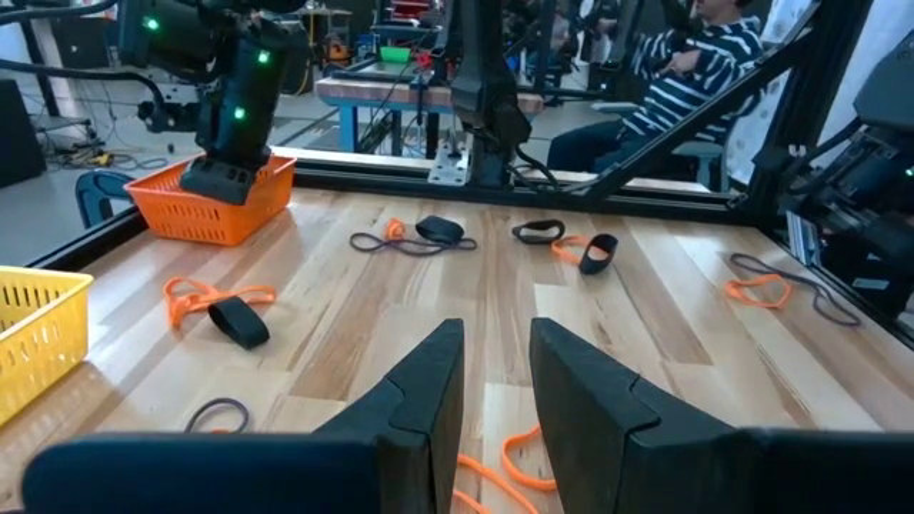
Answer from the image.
Question: how far is the yellow basket at (43, 294) off the gripper centerline, left or right, in mm? No need to be exact. Return JSON. Count right as positive.
Answer: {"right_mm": -282}

Question: How far are you from the orange basket at (186, 216)? Measure from the fingertips. I need it in mm. No need to be exact. Return JSON.
Answer: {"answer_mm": 443}

Question: how far ahead of the gripper tips is the yellow basket at (43, 294) along its axis
I need it in mm. No need to be exact. Return JSON.
Answer: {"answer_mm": 175}

